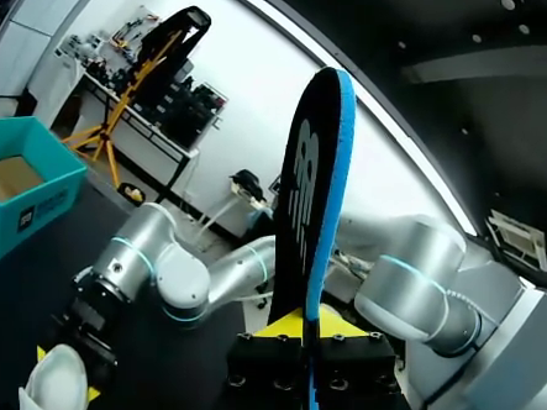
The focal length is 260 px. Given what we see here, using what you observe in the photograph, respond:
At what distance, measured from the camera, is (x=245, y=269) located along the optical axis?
55.7cm

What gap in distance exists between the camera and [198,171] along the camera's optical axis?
302.7 cm

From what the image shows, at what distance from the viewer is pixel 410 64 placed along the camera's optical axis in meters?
2.318

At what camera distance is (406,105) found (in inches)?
111.72

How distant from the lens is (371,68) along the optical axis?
267.4 centimetres

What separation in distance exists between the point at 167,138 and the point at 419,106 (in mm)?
3023

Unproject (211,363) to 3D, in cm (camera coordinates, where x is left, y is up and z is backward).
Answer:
(16.5, -38.3, -54.4)

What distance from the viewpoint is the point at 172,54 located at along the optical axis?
1983 mm

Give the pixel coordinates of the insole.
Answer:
[311,189]

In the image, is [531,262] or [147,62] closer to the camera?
[147,62]

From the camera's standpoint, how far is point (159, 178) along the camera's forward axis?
301.9 cm

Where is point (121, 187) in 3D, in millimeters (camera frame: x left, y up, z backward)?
(1299, 152, -1949)

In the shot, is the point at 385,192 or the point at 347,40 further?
the point at 385,192

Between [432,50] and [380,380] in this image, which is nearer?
[380,380]

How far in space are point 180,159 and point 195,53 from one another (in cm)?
128.1

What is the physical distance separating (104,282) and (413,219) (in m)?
0.492

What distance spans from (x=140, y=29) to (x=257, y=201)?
2.668 meters

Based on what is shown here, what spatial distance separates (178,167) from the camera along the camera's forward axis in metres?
2.856
